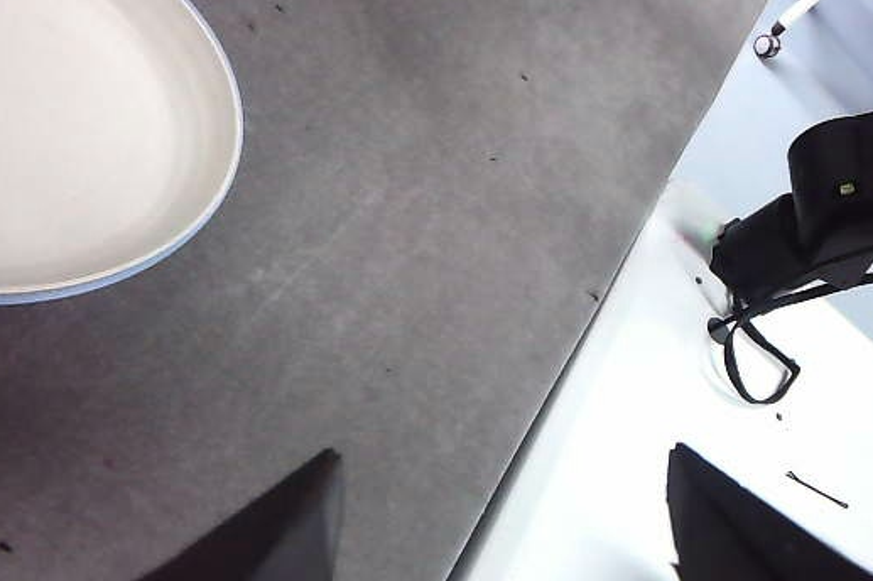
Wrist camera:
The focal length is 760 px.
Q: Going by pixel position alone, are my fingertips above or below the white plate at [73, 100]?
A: Below.
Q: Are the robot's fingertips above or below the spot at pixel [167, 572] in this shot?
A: Above.
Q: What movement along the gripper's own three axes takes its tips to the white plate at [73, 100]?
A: Left 19 centimeters, up 3 centimeters, forward 24 centimeters.
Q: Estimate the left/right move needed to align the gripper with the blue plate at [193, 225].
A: Left 12 centimeters.
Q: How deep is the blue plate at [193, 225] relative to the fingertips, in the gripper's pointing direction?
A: 19 centimeters.
